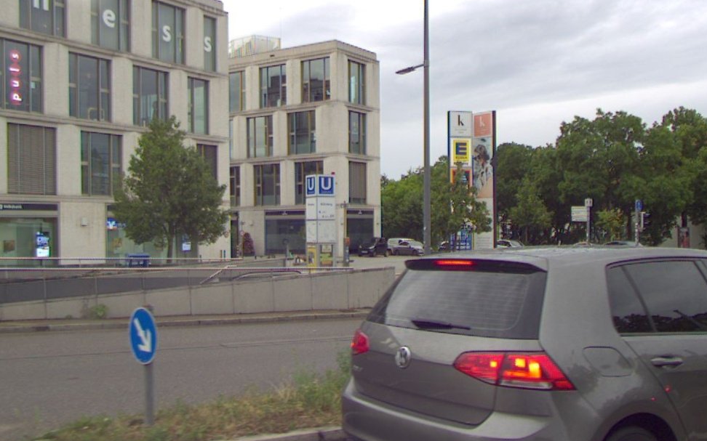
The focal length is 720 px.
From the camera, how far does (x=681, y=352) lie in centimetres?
370

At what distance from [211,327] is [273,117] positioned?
1859 inches

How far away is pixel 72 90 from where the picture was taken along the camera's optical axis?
37041 millimetres

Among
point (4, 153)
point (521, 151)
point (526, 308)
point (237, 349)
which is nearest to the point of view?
point (526, 308)

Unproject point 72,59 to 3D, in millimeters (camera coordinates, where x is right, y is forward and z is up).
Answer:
(-14975, 37097, 8216)

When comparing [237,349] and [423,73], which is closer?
[237,349]

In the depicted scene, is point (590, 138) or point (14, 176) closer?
point (14, 176)

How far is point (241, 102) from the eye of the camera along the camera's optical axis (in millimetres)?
60686

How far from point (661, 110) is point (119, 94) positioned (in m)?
64.4

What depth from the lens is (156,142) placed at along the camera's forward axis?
2844cm

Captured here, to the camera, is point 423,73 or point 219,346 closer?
point 219,346

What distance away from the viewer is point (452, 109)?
47.9 metres

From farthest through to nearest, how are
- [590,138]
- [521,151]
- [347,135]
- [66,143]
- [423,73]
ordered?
[521,151], [590,138], [347,135], [66,143], [423,73]

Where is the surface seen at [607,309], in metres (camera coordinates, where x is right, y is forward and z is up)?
(1.40, 4.11, -0.48)

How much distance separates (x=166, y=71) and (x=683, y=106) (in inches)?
2435

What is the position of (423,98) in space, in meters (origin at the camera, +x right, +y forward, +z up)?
(1.78, 18.71, 3.03)

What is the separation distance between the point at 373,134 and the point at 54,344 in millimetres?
51408

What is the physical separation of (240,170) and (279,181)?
4194 millimetres

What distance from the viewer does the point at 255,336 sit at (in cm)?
1210

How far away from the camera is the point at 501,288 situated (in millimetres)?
3296

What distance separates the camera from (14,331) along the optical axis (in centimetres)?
1222

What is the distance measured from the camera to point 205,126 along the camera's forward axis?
45150 millimetres

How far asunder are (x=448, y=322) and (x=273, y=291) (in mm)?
13583
